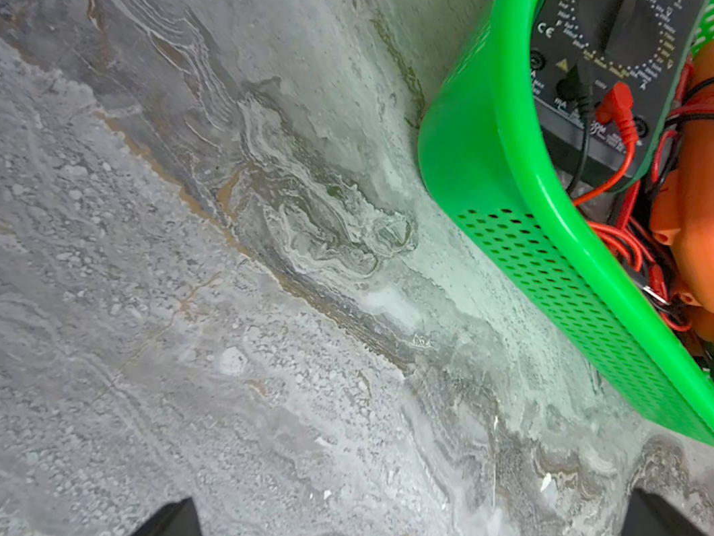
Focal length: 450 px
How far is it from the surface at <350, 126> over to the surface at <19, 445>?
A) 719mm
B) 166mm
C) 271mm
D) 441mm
B) 166mm
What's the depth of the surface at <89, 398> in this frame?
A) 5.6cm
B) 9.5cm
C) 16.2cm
C) 16.2cm
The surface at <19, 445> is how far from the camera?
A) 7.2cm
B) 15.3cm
B) 15.3cm
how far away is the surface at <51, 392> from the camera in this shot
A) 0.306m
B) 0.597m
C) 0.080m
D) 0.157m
D) 0.157m
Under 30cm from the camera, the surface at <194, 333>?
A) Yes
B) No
A) Yes
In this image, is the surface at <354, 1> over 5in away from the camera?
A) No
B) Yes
B) Yes
